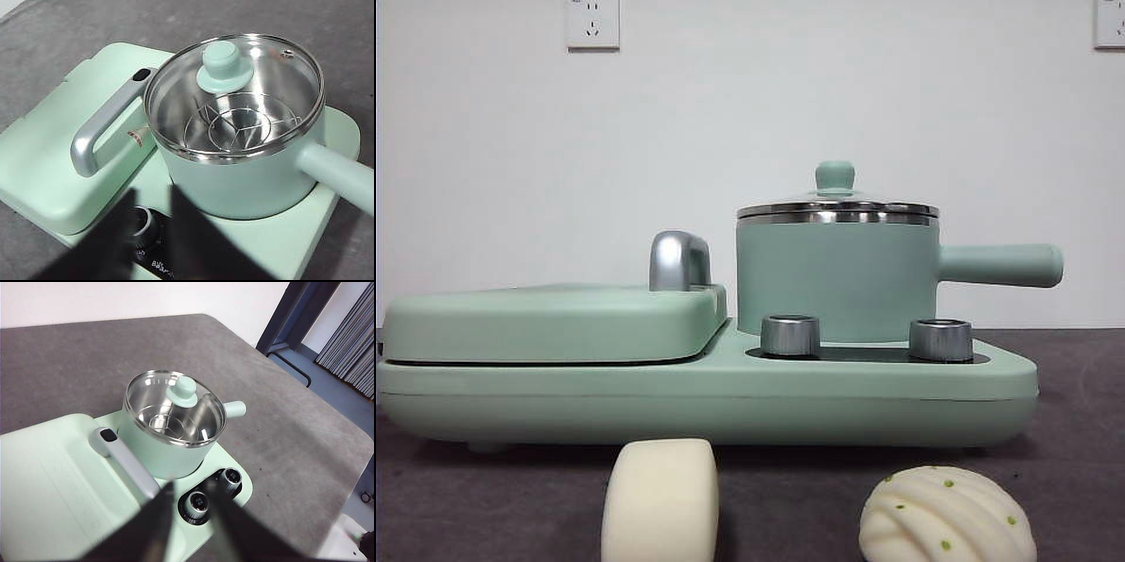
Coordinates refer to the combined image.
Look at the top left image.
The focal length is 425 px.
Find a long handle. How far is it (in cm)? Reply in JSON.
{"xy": [356, 180], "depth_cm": 30.6}
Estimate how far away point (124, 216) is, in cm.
10.2
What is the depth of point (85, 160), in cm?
41.6
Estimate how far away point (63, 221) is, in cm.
40.4
